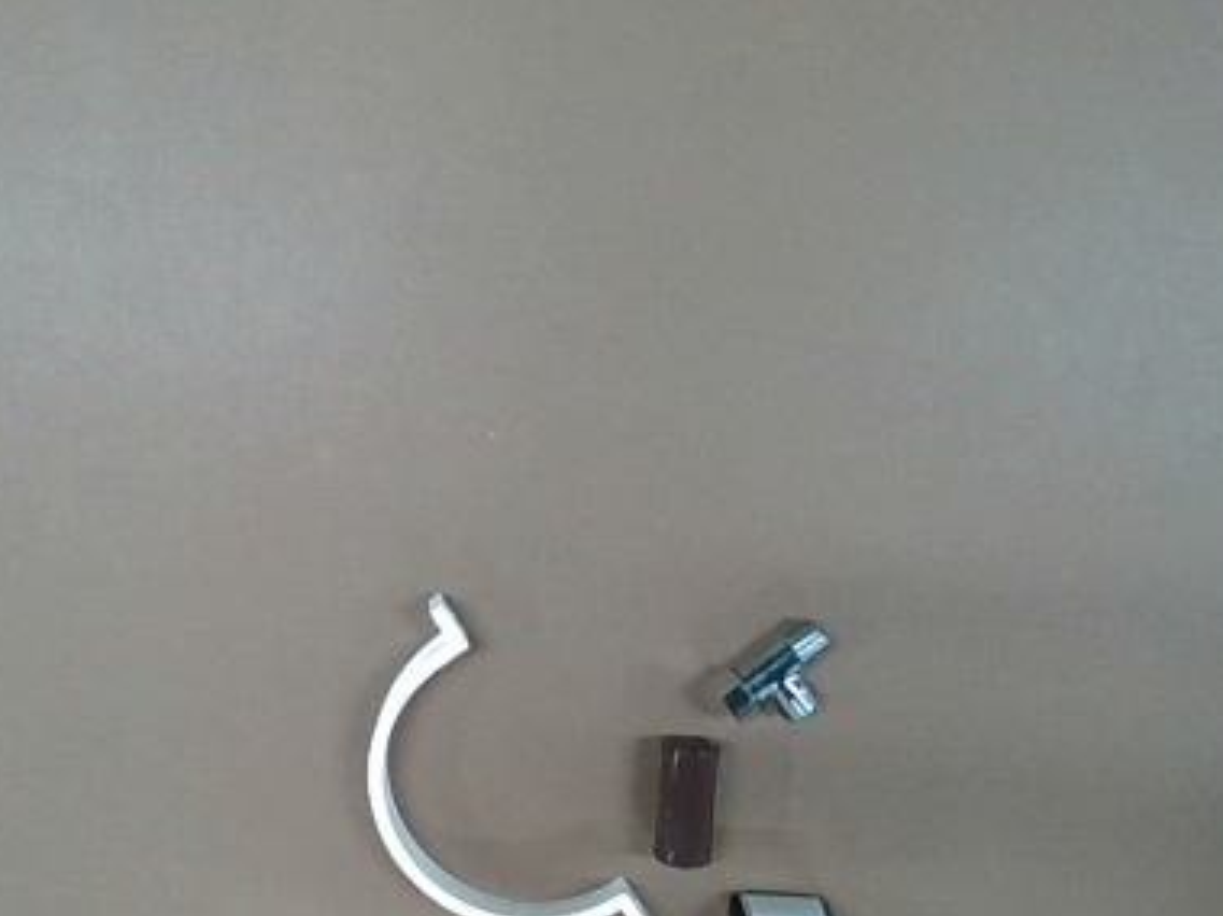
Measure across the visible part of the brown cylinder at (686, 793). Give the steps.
Physical span ≈ 6.5 cm
Edges: (682, 866), (690, 737)
Apparent span = √((690 − 682)² + (866 − 737)²) = 129 px
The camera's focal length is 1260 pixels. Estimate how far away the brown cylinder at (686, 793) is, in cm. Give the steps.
Distance from the camera = focal length × physical span / apparent span = 1260 × 6.5 / 129 = 63.5 cm
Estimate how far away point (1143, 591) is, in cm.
61.1
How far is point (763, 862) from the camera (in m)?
0.645
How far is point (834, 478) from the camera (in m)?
0.607
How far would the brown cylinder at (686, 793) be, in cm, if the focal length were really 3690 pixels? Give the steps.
Distance from the camera = focal length × physical span / apparent span = 3690 × 6.5 / 129 = 185.9 cm
